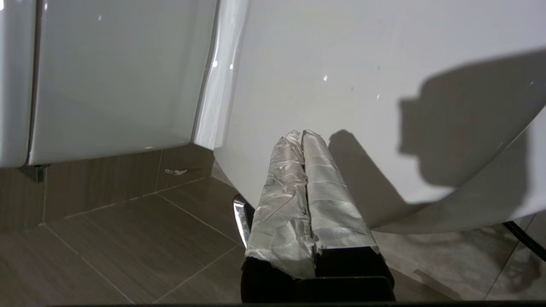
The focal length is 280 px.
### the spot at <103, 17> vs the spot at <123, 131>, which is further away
The spot at <123, 131>

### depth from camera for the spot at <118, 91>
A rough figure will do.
39 centimetres

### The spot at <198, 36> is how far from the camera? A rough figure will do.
49 centimetres

